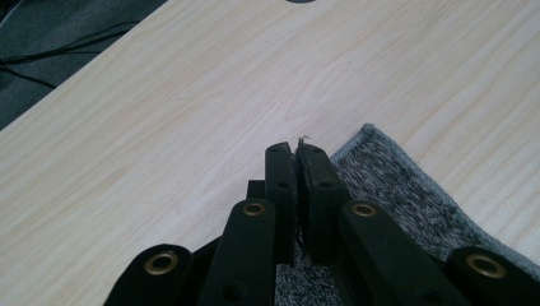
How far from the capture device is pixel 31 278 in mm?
188

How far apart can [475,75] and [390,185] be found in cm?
9.4

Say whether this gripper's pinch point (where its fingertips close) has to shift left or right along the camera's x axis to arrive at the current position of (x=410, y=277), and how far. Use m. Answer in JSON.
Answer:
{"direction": "right", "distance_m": 0.016}

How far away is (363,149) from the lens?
0.17 meters

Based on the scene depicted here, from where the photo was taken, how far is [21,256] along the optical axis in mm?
195

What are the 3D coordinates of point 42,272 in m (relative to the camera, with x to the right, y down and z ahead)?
(-0.156, 0.081, 0.188)

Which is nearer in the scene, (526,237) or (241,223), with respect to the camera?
(241,223)

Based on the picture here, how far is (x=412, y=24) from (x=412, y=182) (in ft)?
0.39

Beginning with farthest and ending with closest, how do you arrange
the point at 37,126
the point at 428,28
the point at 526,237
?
the point at 37,126
the point at 428,28
the point at 526,237

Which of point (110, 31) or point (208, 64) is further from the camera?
point (110, 31)

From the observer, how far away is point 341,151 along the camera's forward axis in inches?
7.00

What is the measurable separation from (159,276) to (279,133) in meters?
0.14

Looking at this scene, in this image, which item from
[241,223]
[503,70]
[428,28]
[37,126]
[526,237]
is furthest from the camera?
[37,126]

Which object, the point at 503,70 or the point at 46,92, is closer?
the point at 503,70

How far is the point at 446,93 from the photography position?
0.18m

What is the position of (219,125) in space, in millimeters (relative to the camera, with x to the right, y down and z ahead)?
(-37, -20, 201)

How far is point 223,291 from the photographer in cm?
4.9

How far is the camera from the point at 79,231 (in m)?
0.19

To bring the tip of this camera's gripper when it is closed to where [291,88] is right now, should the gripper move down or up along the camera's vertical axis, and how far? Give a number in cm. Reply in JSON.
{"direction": "up", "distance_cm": 5.4}

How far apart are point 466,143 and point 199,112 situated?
179 mm

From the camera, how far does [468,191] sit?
15.7 cm

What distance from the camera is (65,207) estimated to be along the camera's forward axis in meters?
0.20

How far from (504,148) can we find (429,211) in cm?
5.9

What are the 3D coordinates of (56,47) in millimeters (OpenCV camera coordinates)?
(-955, -471, 1226)

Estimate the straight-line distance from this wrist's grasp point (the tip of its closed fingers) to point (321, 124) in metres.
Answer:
0.08

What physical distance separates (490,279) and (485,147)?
0.466 ft

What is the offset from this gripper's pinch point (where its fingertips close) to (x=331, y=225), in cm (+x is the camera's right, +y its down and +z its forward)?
(0.8, 1.3, -3.4)
